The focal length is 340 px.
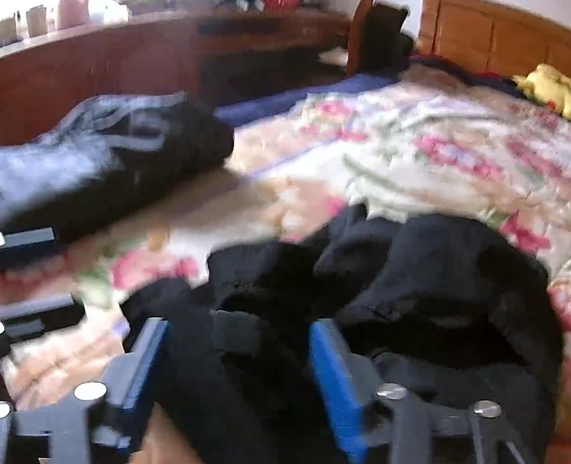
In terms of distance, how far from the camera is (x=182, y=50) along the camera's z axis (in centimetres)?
109.8

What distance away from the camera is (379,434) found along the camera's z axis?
0.222ft

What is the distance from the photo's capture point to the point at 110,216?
0.436 m

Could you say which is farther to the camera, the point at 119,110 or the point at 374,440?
the point at 119,110

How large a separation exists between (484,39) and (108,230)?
181.8 cm

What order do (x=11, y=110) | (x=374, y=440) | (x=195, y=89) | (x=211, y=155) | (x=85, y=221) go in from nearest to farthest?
(x=374, y=440) → (x=85, y=221) → (x=211, y=155) → (x=11, y=110) → (x=195, y=89)

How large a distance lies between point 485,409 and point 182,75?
52.26 inches

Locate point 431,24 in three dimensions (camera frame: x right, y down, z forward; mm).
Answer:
(797, -1068, 1481)

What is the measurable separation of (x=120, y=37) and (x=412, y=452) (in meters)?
1.195

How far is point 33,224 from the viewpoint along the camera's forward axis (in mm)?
340

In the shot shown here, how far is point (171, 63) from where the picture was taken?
3.596ft

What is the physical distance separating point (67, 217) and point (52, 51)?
0.735m

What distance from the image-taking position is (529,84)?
1.199 metres

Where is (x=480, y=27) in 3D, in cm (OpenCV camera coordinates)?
(101.2, -100.5, 133.1)

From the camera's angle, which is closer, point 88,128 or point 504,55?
point 88,128

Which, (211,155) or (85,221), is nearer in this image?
(85,221)

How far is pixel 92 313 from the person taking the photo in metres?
0.307

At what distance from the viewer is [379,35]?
1254 mm

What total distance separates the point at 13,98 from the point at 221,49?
2.723 ft

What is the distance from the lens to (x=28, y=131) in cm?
81.0

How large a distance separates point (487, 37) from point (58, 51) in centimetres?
182.7

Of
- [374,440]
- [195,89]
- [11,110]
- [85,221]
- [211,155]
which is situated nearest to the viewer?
[374,440]

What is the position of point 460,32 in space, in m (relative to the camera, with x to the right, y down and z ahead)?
(0.923, -0.999, 1.403)
